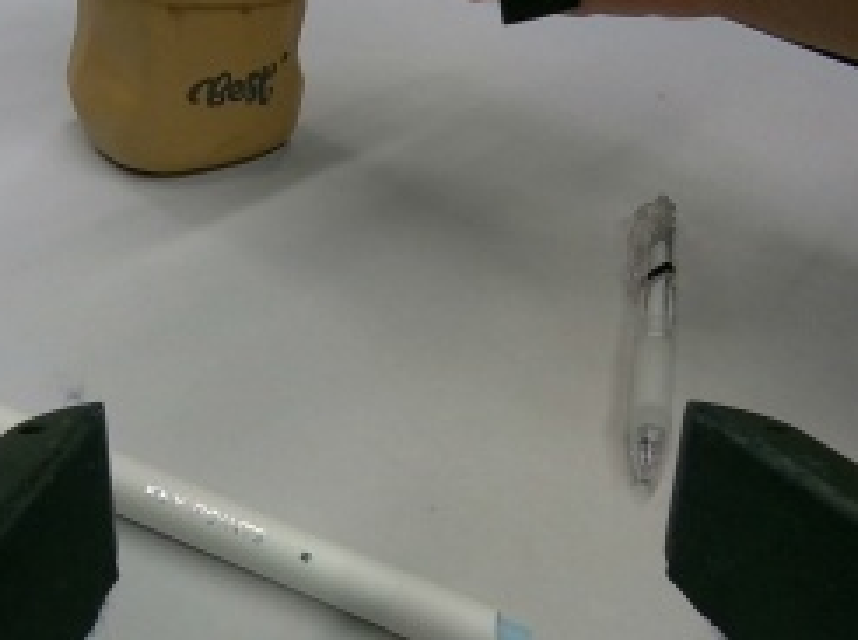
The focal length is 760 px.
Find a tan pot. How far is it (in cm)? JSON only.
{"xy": [187, 68], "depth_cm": 24.2}
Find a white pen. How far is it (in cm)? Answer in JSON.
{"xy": [443, 620], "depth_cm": 15.5}
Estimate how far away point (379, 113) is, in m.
0.330
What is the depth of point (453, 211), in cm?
28.3
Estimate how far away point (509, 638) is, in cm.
15.4
